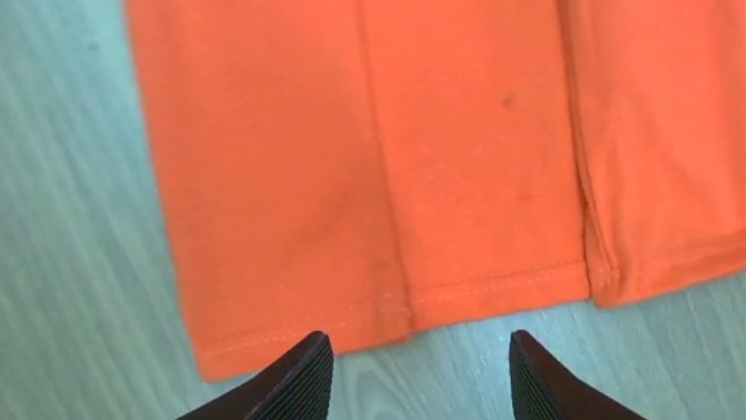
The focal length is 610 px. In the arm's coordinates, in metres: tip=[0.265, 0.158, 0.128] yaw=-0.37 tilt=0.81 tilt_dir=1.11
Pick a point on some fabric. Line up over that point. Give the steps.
Fabric: pixel (434, 110)
Going straight down, the gripper lands at: (403, 295)
Error right in the image ≈ 0.014 m
Error up in the image ≈ 0.077 m
Image right, in the arm's axes = (cos(yaw), sin(yaw)) = (cos(-0.37), sin(-0.37)) = (0.932, -0.362)
Image up, in the arm's axes = (-sin(yaw), cos(yaw)) = (0.362, 0.932)
Move = error right × image right + error up × image up = 0.014 × (0.932, -0.362) + 0.077 × (0.362, 0.932) = (0.041, 0.067) m
Goal = tip + move = (0.265, 0.158) + (0.041, 0.067) = (0.306, 0.225) m
Length of the move = √(0.041² + 0.067²) = 0.079 m
Already lined up (within 0.02 m)? 0.079 ≥ 0.02, so no
